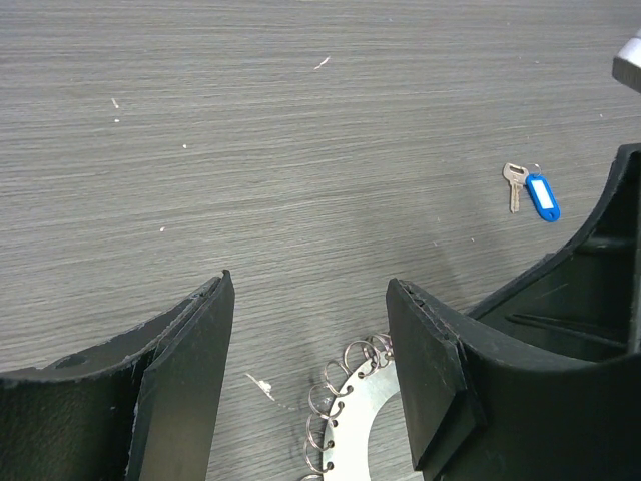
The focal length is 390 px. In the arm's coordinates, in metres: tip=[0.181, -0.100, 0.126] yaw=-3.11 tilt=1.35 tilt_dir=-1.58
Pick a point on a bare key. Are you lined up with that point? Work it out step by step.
Bare key: at (515, 174)
Going straight down, the gripper lands at: (279, 352)
Error right in the image ~ 0.207 m
Error up in the image ~ 0.165 m
Image right, in the arm's axes = (cos(yaw), sin(yaw)) = (cos(-3.11), sin(-3.11)) = (-1.000, -0.032)
Image up, in the arm's axes = (-sin(yaw), cos(yaw)) = (0.032, -1.000)
Move = error right * image right + error up * image up = 0.207 * (-1.000, -0.032) + 0.165 * (0.032, -1.000) = (-0.202, -0.172) m
New position = tip + move = (0.181, -0.100) + (-0.202, -0.172) = (-0.021, -0.272) m
Distance to move = sqrt((-0.202)**2 + (-0.172)**2) = 0.265 m
Lined up (within 0.02 m)? 0.265 >= 0.02, so no
